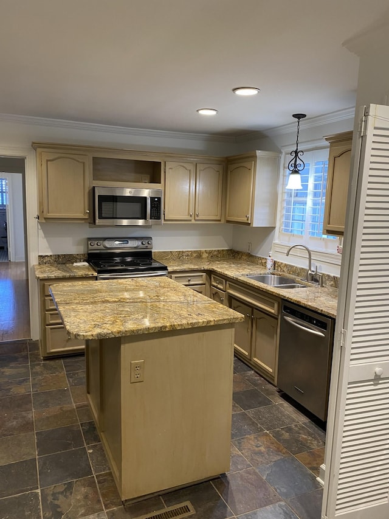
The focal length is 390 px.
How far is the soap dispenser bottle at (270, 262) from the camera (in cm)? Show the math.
Endpoints: (270, 251), (270, 273)
Physical span ≈ 24.5 cm
Span in pixels = 273 - 251 = 22 px
Distance from the camera = focal length × physical span / span in pixels = 390 × 24.5 / 22 = 434.3 cm
